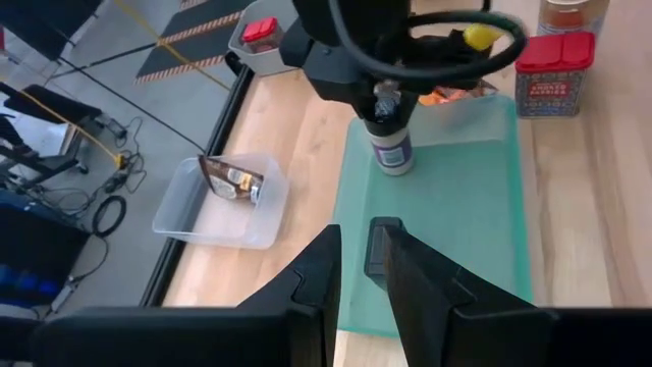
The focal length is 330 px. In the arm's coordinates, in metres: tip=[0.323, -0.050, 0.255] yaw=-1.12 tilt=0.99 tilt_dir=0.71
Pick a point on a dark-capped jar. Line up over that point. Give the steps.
Dark-capped jar: pixel (392, 151)
Where the gripper would land: (440, 349)
Error right in the image ~ -0.012 m
Error up in the image ~ 0.202 m
Image right, in the arm's axes = (cos(yaw), sin(yaw)) = (cos(-1.12), sin(-1.12)) = (0.436, -0.900)
Image up, in the arm's axes = (-sin(yaw), cos(yaw)) = (0.900, 0.436)
Move = error right * image right + error up * image up = -0.012 * (0.436, -0.900) + 0.202 * (0.900, 0.436) = (0.177, 0.099) m
Goal = tip + move = (0.323, -0.050) + (0.177, 0.099) = (0.500, 0.049) m
Distance to move = sqrt(0.177**2 + 0.099**2) = 0.203 m
Lined up before moving (within 0.02 m)? 0.203 >= 0.02, so no
